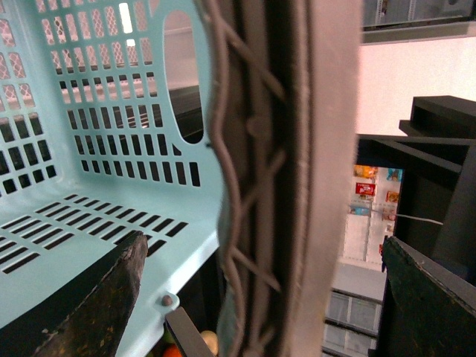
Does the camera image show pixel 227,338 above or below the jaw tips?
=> below
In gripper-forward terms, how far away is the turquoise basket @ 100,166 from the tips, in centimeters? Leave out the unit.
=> 21.7
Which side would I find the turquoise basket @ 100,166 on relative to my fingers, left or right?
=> left
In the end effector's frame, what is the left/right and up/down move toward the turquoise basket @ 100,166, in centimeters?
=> 16.2 left and 8.1 down
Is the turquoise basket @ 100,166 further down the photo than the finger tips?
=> no
